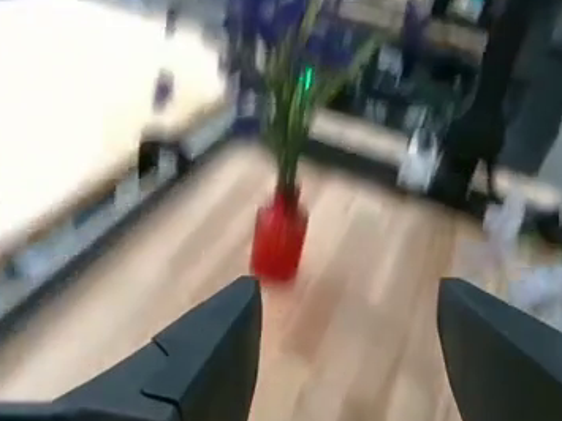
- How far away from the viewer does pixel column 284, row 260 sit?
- The camera is 59.6 cm from pixel column 284, row 260.
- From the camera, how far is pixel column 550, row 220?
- Somewhere near 77.5 cm.
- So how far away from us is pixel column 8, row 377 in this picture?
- Looks like 47.7 cm.
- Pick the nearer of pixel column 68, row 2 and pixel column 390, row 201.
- Pixel column 390, row 201 is the nearer one.
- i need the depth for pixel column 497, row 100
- Pixel column 497, row 100 sits about 68.3 cm away.
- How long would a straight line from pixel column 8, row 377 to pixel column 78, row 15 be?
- Roughly 103.4 cm in a straight line.
